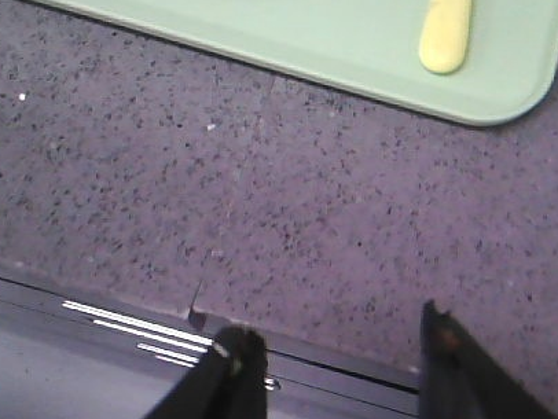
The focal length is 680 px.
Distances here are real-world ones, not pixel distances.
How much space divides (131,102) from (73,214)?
0.06m

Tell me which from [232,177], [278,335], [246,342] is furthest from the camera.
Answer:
[232,177]

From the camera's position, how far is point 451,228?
0.29 meters

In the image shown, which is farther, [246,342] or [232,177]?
[232,177]

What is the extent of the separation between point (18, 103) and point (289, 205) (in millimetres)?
135

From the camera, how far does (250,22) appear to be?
33.0 cm

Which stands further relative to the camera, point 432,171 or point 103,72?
point 103,72

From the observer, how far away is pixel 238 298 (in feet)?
0.95

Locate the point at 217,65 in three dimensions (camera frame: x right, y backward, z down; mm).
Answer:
(-29, -326, -69)

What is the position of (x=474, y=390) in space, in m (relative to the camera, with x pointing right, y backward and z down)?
(0.025, -0.086, 0.023)

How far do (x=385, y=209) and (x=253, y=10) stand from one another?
11.9cm

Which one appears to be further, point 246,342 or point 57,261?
point 57,261

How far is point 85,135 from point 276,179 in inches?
3.54

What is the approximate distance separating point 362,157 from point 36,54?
16.3 centimetres

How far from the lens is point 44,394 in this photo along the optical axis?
1.09 m

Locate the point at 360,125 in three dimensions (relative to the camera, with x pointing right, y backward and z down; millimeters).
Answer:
(38, -313, -39)

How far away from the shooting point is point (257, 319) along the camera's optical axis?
0.29 m

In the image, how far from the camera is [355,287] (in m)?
0.29

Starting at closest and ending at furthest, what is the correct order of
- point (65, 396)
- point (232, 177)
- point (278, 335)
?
point (278, 335), point (232, 177), point (65, 396)

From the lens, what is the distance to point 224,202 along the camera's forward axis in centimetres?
30.4

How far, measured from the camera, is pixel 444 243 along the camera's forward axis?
29.2cm

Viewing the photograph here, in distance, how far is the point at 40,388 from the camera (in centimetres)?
109.4

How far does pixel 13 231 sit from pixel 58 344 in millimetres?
864
